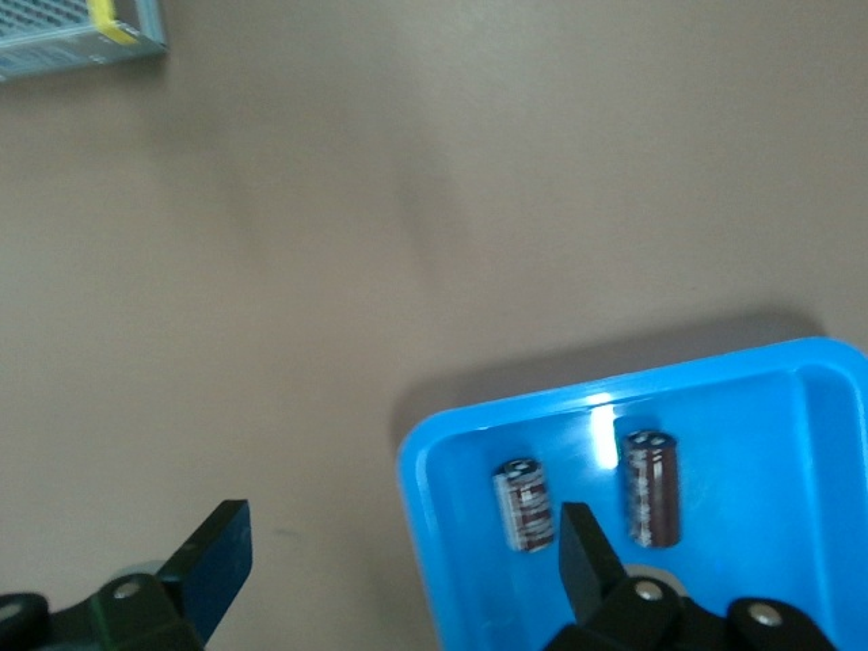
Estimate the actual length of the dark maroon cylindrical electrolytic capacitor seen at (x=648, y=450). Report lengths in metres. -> Approx. 0.066 m.
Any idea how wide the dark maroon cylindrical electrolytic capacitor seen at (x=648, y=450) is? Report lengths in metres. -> Approx. 0.027 m.
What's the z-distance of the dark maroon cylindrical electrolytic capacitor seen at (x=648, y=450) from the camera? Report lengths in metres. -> Approx. 0.290 m.
